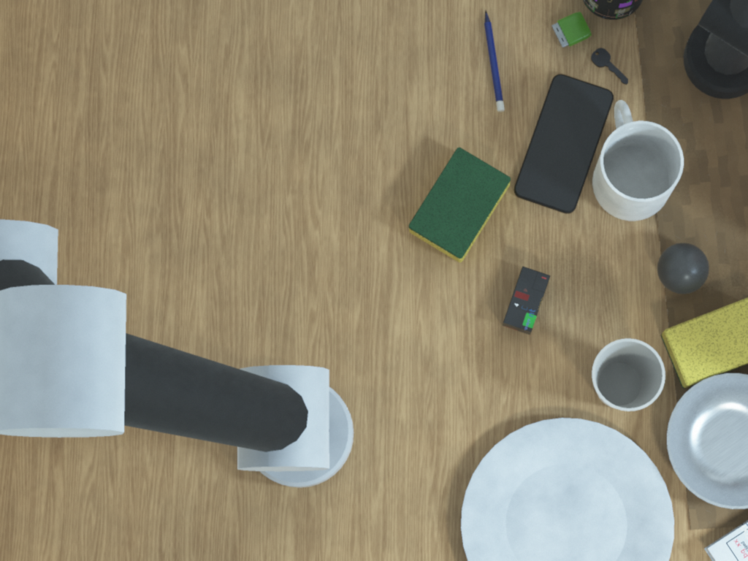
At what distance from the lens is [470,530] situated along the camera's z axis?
1.88 metres

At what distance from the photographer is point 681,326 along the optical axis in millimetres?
1887

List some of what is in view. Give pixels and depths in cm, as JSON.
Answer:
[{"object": "box", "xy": [526, 300], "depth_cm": 191.0}, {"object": "mug", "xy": [636, 167], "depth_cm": 194.9}]

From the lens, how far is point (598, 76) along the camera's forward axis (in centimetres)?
197.5

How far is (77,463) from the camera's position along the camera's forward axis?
1.93 metres

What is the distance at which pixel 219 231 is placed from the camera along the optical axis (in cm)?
196.5

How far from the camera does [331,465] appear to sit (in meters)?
1.88

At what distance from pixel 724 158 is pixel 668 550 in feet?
1.46

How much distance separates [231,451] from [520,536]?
1.095 ft

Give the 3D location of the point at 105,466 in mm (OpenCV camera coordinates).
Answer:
(-300, 208, 1928)

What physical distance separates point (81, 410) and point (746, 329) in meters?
0.93

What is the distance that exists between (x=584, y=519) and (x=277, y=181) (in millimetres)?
514

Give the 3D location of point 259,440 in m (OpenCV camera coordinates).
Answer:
(-0.106, 0.148, 1.600)

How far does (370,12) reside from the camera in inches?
78.71

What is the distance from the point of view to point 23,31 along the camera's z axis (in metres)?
2.01
